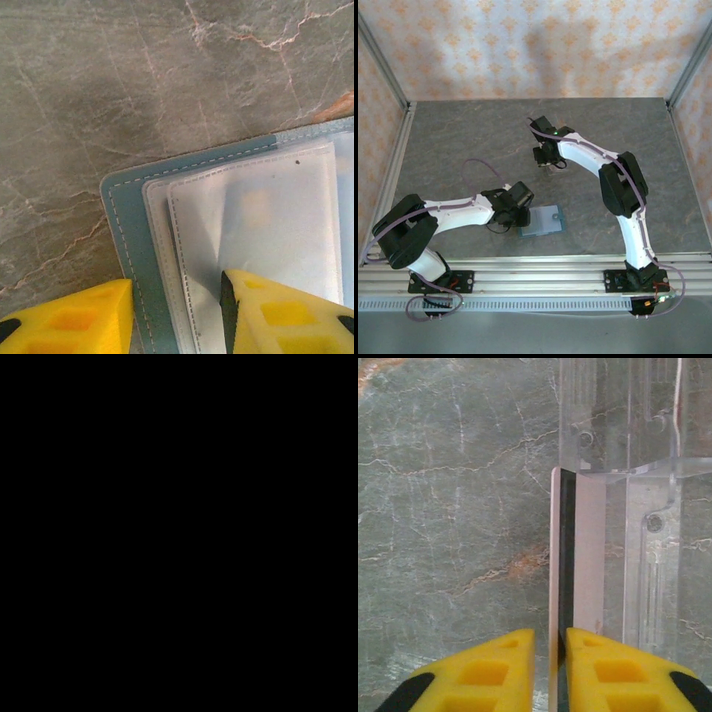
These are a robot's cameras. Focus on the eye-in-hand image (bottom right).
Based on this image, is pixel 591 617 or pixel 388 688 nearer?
pixel 591 617

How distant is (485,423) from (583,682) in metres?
0.114

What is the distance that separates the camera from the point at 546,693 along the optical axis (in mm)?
140

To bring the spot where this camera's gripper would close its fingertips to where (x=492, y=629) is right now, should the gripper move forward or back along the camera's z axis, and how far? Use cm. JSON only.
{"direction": "forward", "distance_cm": 4.6}

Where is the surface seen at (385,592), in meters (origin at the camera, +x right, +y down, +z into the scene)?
(-0.072, 0.028, 0.142)

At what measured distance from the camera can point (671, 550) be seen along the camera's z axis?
0.130 metres

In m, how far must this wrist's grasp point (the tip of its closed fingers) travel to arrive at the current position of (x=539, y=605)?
0.044

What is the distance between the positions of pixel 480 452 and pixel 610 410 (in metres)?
0.062

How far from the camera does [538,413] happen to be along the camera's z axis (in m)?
0.130

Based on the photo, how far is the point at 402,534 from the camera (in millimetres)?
139

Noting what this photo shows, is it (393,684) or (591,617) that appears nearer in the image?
(591,617)

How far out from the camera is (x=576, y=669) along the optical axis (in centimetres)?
6.7

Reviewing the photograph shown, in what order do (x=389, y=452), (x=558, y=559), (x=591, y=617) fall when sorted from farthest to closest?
(x=389, y=452)
(x=591, y=617)
(x=558, y=559)

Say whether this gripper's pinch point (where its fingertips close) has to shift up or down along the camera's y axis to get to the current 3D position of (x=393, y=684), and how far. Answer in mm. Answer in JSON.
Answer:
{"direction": "down", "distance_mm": 39}

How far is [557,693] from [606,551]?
0.065 metres

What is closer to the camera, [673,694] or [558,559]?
[673,694]

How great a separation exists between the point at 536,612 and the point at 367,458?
0.108 meters

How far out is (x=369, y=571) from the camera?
0.142 meters

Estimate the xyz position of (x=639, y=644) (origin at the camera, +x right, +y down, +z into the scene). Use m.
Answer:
(0.050, 0.052, 0.134)

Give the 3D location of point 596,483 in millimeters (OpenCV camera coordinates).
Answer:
(26, -21, 118)

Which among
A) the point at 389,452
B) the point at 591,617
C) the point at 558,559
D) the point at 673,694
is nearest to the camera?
the point at 673,694

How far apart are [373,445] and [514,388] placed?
7.0cm

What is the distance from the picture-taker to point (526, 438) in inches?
5.17

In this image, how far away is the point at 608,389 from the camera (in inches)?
4.98

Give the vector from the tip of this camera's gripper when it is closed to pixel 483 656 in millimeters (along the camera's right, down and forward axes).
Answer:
(-18, -4, -20)

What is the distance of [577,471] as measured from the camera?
131 millimetres

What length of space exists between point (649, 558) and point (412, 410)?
0.423 ft
